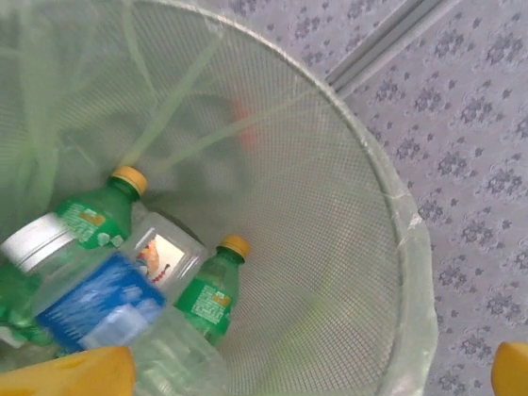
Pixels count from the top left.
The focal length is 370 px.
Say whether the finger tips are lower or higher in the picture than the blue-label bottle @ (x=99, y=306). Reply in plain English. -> In the picture, the finger tips appear lower than the blue-label bottle @ (x=99, y=306).
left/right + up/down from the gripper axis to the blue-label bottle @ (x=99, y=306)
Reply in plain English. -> The alignment correction needed for the blue-label bottle @ (x=99, y=306) in the end effector's frame is 126 mm to the left and 65 mm down.
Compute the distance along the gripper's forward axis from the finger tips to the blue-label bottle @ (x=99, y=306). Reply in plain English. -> Measured along the approach axis, the fingertips are short of the blue-label bottle @ (x=99, y=306) by 106 mm.
